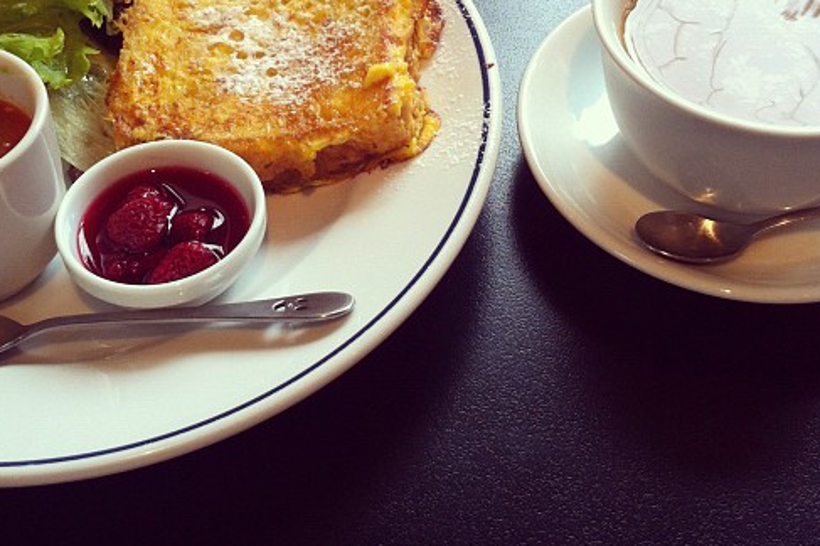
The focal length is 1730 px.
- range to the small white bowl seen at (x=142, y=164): 0.559 m
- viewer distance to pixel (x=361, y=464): 0.512 m
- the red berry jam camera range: 0.540 m
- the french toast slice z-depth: 0.617 m
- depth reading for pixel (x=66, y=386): 0.515 m
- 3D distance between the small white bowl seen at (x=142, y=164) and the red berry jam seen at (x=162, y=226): 0.028 m
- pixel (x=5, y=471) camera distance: 0.488 m
